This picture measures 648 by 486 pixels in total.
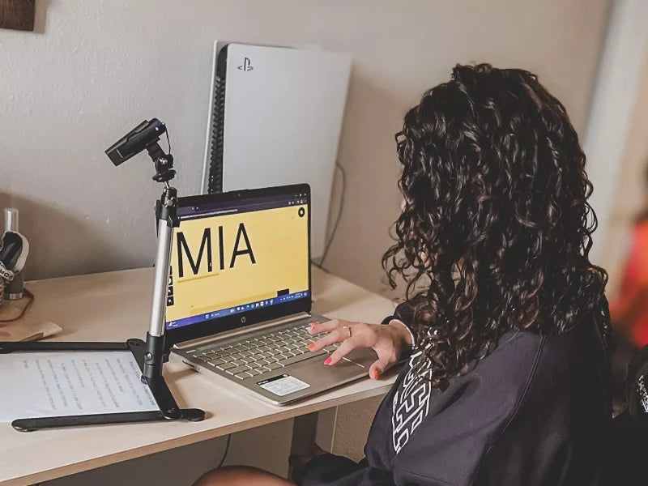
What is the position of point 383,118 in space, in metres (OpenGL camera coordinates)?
(0.16, 0.32, -2.08)

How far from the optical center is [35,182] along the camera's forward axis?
1542 millimetres

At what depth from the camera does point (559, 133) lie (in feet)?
3.49

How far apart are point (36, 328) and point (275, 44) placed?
0.82 metres

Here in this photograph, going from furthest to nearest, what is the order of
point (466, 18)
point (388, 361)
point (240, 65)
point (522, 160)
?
point (466, 18)
point (240, 65)
point (388, 361)
point (522, 160)

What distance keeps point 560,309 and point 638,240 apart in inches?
65.7

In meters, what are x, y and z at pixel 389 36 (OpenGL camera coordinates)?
(0.16, 0.52, -1.99)

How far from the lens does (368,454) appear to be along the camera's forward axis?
1.27 m

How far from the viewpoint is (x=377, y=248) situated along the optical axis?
222 cm

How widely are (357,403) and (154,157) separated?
0.89m

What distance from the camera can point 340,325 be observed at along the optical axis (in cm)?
142

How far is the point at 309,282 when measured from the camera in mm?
1592

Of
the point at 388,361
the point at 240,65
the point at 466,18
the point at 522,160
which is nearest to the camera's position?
the point at 522,160

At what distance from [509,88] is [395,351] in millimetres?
522

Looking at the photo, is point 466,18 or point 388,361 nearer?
point 388,361

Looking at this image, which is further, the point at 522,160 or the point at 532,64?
the point at 532,64

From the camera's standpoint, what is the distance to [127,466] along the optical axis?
1754 mm

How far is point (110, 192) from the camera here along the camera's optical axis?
165 cm

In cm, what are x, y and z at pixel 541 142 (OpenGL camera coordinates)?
(29, 13, -106)

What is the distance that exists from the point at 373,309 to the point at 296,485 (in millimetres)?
468

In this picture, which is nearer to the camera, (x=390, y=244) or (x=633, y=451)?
(x=633, y=451)

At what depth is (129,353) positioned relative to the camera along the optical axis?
1.30m

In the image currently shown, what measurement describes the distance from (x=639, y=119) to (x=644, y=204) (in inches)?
10.8
